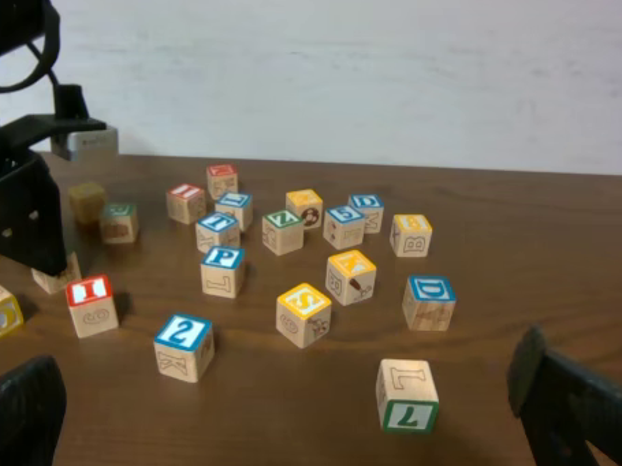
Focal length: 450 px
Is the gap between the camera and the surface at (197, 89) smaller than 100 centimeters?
Yes
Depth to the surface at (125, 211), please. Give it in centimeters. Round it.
41 centimeters
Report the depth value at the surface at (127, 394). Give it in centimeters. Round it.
28 centimeters
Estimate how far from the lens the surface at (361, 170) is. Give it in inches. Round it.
23 inches
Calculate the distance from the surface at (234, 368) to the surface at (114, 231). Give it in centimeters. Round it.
20 centimeters
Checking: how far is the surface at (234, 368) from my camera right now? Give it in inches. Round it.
12 inches
